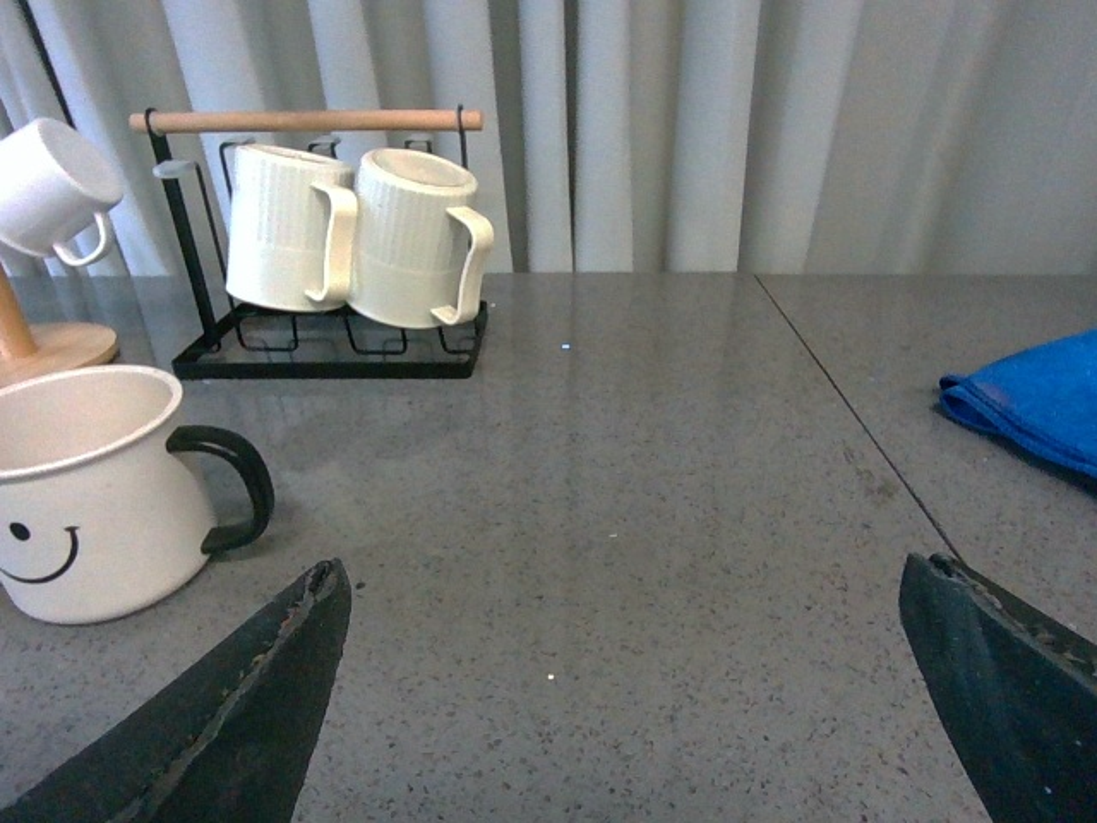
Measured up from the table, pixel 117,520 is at 5.6 centimetres.
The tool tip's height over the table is 15.8 centimetres.
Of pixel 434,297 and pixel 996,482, pixel 434,297 is higher.
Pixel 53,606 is 1.9 centimetres above the table.
